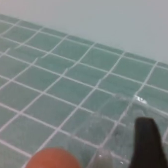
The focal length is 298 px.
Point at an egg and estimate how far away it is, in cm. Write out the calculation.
Position in the image: (54, 160)
Endpoints: (30, 159), (77, 159)
Span in pixels = 77 - 30 = 47 px
Real span ≈ 3.4 cm
Distance from the camera = focal length · real span / span in pixels = 298 · 3.4 / 47 = 21.6 cm
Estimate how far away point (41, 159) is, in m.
0.212
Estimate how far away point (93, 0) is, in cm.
39.3
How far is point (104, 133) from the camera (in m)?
0.292
